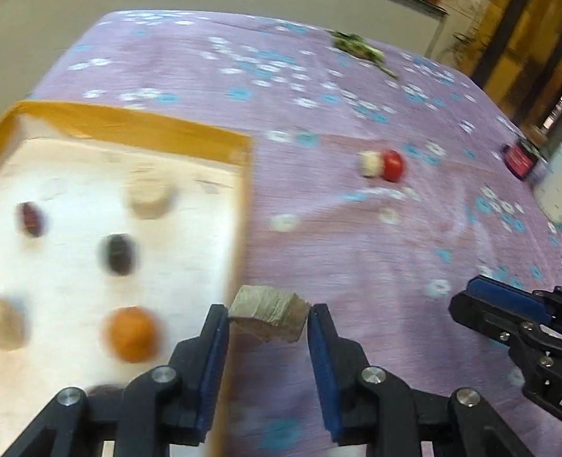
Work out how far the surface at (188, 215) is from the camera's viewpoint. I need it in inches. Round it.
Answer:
9 inches.
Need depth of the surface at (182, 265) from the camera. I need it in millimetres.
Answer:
207 millimetres.
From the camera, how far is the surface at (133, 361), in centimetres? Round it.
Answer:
15 centimetres.
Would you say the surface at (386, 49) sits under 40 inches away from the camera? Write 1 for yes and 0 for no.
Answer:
1
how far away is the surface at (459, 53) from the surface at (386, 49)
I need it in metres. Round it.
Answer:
1.03 metres.
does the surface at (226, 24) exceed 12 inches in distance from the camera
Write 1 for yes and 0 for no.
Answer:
1
